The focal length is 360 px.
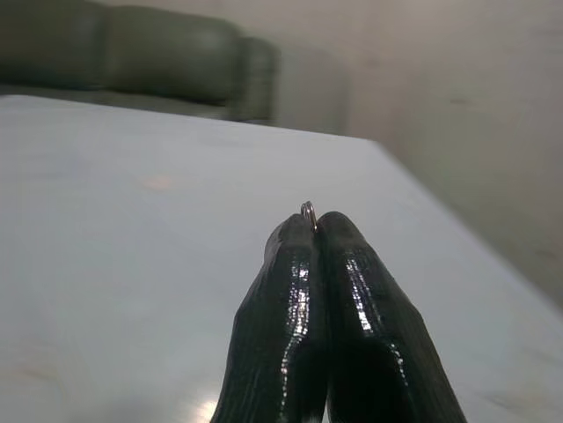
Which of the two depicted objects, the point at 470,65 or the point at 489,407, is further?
the point at 470,65

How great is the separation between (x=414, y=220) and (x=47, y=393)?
362 mm

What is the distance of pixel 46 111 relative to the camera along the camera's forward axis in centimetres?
86.1

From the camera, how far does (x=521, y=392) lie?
195 millimetres

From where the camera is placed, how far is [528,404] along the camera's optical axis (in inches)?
7.45

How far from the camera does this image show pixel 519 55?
2.574ft

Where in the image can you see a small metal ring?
(308, 211)

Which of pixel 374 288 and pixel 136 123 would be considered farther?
pixel 136 123

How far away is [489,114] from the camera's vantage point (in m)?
0.795

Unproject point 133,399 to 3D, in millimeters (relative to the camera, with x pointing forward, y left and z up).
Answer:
(160, 67, -86)

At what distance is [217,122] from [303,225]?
0.805 metres

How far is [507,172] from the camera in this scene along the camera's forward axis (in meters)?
0.790

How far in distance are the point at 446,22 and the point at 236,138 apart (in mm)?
634

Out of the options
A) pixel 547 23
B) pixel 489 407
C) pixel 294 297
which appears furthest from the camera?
pixel 547 23

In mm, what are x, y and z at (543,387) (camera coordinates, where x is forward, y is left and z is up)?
(201, -147, -101)

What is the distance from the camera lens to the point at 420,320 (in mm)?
66

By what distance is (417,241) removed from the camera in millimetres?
357

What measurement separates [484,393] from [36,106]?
105.6 cm
